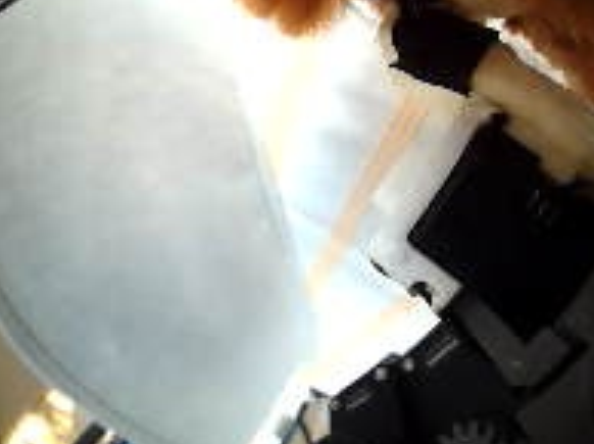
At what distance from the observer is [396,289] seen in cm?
15.6

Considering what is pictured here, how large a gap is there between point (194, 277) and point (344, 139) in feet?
0.343

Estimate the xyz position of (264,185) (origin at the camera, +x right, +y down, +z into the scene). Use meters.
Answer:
(-0.022, -0.024, 0.154)

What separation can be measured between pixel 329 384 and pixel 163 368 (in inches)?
11.71

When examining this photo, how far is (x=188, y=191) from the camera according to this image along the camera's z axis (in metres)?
0.107

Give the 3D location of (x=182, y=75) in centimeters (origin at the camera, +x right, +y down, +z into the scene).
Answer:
(-5.8, -6.8, 9.4)

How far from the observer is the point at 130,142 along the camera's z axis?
7.9cm

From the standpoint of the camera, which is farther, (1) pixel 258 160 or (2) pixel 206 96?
(1) pixel 258 160

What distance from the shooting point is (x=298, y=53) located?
0.342 feet

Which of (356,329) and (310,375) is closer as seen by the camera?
(356,329)

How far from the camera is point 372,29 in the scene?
0.082m

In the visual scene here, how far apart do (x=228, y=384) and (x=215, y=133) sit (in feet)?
0.480

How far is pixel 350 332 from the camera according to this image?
8.23 inches

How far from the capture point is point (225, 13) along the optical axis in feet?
0.350

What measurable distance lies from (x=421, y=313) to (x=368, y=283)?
0.158ft

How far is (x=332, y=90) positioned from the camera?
10.7 centimetres

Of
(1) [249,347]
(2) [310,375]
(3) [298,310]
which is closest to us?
(1) [249,347]

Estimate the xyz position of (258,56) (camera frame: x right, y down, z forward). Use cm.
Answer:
(-2.5, -9.5, 11.5)

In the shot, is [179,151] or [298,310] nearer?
[179,151]

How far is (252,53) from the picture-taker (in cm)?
11.5

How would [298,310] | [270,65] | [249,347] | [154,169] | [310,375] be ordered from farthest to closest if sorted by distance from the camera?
[310,375] → [298,310] → [249,347] → [270,65] → [154,169]

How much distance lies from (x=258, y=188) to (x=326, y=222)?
0.161ft

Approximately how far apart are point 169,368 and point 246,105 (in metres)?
0.149
